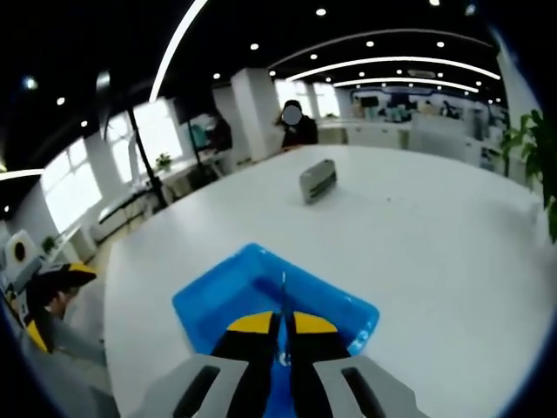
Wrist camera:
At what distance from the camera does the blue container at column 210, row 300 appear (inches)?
The camera is 7.7 in from the blue container at column 210, row 300.
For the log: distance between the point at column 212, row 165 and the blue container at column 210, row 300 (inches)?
That's roughly 87.6 in.
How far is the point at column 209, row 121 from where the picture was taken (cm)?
About 203.9 cm.
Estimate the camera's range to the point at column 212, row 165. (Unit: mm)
Roughly 2118 mm.
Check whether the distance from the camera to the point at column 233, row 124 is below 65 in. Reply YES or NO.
NO
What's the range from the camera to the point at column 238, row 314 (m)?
0.193 m from the camera.
